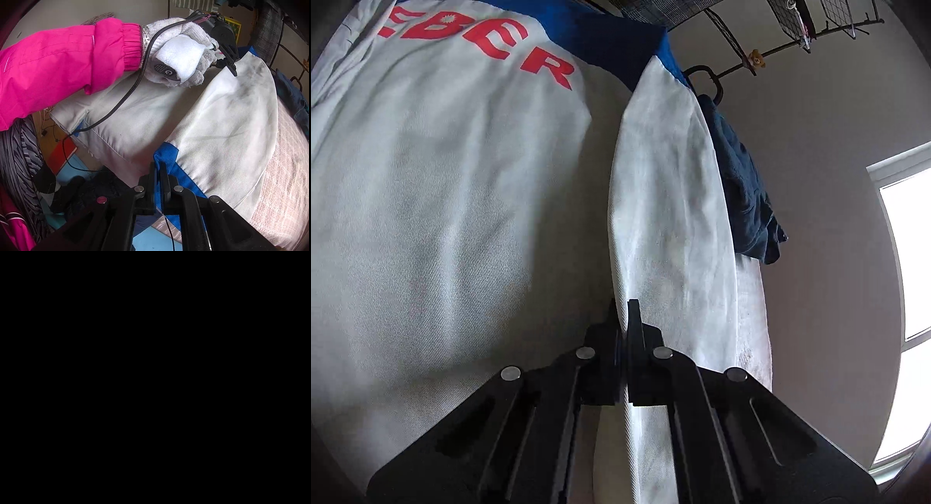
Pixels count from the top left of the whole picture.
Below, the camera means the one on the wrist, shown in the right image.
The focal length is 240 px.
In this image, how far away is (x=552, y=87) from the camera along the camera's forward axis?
0.482 ft

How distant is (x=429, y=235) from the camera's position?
7.5 centimetres

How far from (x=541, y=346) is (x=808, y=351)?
3.698 feet

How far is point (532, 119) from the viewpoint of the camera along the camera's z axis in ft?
0.417

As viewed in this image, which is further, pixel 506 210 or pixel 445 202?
pixel 506 210

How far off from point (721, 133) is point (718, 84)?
796mm

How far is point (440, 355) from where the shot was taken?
66mm

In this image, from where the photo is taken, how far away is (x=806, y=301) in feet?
2.543

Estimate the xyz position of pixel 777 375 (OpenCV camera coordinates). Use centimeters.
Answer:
(70.8, 59.2, 78.6)

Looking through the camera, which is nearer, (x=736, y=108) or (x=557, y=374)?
(x=557, y=374)

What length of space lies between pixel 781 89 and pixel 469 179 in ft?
4.184

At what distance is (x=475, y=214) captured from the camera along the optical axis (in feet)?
0.302

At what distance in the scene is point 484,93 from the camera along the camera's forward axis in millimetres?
102

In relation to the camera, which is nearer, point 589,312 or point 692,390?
point 692,390

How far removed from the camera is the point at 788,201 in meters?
0.888

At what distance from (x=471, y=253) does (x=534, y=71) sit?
0.143m

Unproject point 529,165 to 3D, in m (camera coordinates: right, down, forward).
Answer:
(-0.050, -0.043, 0.118)
